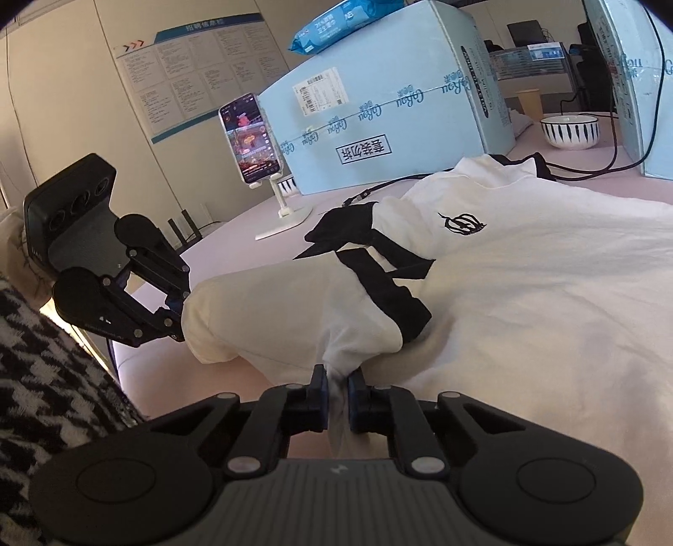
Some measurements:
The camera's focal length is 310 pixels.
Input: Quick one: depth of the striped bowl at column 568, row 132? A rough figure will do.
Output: about 34cm
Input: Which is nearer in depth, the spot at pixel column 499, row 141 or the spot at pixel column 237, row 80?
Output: the spot at pixel column 499, row 141
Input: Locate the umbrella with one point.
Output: umbrella not visible
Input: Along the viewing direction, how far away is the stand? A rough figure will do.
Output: about 58cm
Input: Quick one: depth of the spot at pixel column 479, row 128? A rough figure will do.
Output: about 37cm
